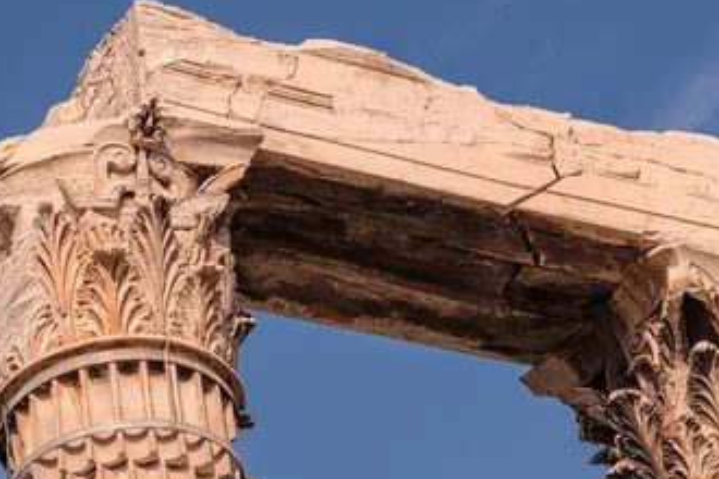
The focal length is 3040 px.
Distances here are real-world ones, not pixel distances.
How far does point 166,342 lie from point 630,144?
588 cm

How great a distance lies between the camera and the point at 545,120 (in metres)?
25.7

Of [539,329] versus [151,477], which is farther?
[539,329]

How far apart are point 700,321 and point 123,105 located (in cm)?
531

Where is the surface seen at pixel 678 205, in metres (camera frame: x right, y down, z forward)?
(2.69, -0.29, 25.65)

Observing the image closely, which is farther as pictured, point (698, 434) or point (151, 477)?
point (698, 434)

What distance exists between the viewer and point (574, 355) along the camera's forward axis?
26544 mm

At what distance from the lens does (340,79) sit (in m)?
24.6

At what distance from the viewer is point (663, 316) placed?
82.5 ft

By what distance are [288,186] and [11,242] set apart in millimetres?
2515

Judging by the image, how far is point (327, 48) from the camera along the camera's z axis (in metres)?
24.8

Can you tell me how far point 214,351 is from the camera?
22.1 m

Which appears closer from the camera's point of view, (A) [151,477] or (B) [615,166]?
(A) [151,477]

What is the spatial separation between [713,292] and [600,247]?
101cm

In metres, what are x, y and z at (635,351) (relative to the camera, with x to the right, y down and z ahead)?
(2.31, 0.94, 25.46)

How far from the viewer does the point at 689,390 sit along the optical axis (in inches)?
990

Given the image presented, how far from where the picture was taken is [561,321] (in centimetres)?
2622

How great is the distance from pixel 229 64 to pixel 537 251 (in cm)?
313

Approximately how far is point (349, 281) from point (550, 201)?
1.85 metres

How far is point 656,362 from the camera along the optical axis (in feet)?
82.6

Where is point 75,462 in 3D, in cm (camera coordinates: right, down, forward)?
(-196, 154, 2099)
